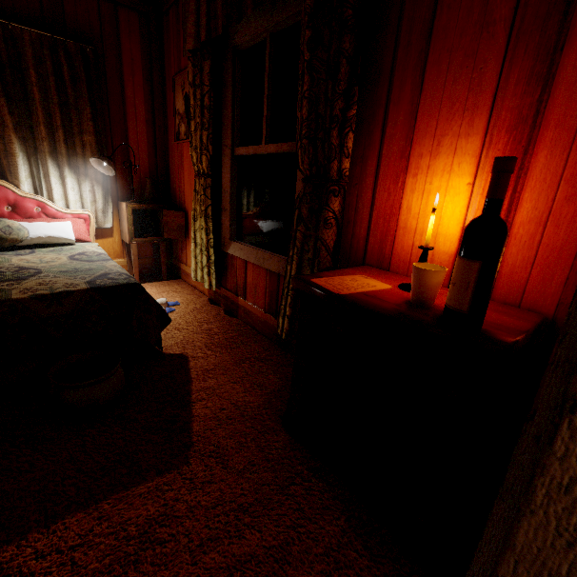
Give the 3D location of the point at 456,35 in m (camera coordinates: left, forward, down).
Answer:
(-0.65, 1.18, -0.97)

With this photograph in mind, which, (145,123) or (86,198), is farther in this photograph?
(145,123)

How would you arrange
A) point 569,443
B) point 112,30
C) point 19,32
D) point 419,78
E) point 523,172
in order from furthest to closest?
point 112,30 → point 19,32 → point 419,78 → point 523,172 → point 569,443

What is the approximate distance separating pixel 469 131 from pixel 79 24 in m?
3.71

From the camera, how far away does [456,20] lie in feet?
3.84

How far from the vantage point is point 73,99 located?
2933 mm

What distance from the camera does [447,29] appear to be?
3.93ft

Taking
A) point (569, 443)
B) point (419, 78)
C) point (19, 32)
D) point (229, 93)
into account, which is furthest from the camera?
point (19, 32)

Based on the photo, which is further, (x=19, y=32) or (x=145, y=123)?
(x=145, y=123)

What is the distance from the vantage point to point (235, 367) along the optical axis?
6.83ft

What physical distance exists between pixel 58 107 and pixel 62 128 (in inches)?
7.0

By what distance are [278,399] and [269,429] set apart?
0.80 feet

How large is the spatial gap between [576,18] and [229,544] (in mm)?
2019

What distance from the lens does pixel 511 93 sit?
3.52ft

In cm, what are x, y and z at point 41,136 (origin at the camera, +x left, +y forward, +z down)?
(233, 286, -143)

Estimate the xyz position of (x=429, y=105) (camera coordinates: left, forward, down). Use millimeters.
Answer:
(-594, 1286, -770)

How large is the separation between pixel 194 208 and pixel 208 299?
0.95m

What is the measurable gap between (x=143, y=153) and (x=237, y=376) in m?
2.97

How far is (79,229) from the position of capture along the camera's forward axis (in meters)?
3.03

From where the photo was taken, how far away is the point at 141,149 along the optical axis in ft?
11.5

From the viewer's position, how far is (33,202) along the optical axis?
2915 mm

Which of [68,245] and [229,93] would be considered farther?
[68,245]

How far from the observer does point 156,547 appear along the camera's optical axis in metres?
1.03
